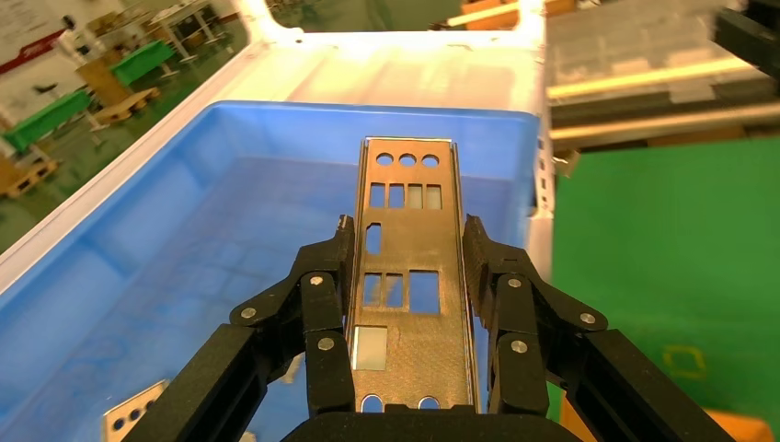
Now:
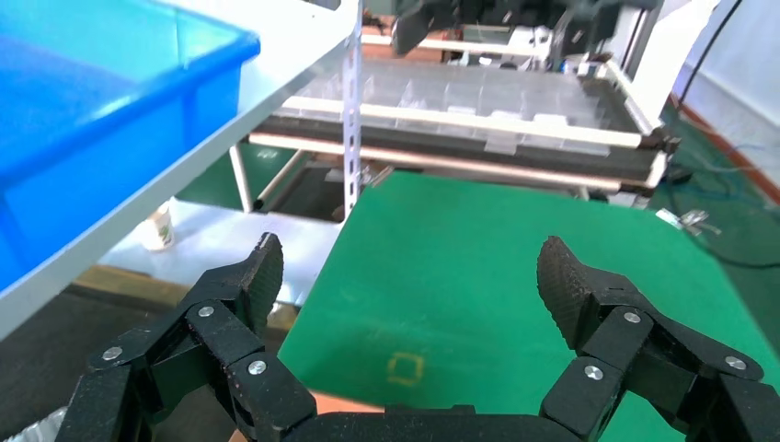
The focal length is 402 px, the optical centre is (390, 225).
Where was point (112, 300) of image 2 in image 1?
hidden
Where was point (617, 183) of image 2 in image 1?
out of view
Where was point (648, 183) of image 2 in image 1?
out of view
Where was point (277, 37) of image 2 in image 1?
[486, 76]
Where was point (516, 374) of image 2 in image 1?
out of view
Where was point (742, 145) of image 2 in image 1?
out of view
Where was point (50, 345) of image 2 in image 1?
hidden
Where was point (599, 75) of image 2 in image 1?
out of view
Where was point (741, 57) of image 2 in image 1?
out of view
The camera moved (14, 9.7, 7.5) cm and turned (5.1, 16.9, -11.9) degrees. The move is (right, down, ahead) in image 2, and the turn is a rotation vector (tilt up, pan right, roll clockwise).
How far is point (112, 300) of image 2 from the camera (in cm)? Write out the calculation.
Same point in image 1: hidden, so can't triangulate
Depth by eye: about 60.1 cm
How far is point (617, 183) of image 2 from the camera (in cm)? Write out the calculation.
Same point in image 1: out of view, so can't triangulate
Depth by eye: about 90.9 cm
